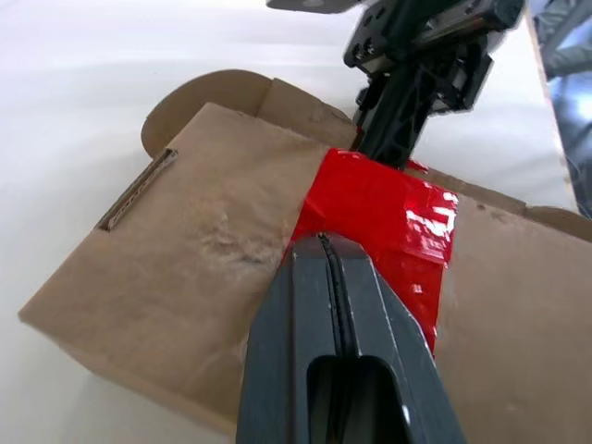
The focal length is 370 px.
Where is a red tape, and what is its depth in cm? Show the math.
Pixel: (388, 208)
Endpoints: (300, 212), (441, 270)
Size in the image = sqrt((441 - 300)^2 + (270 - 212)^2) = 152 px
Physical size ≈ 4.3 cm
Depth = focal length * physical size / size in the image = 370 * 4.3 / 152 = 10.5 cm
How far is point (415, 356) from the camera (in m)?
0.059
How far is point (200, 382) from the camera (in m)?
0.081
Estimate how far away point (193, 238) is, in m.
0.101
